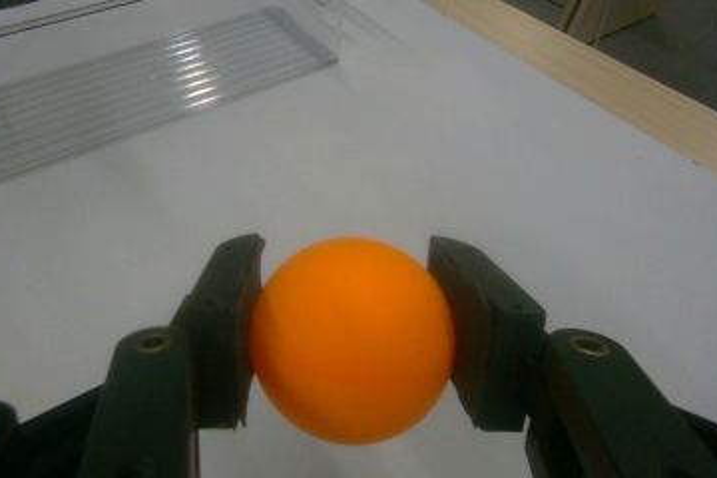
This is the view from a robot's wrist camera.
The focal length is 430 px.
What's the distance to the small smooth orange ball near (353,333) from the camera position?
approx. 7.3 cm
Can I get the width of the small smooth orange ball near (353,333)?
approx. 3.7 cm
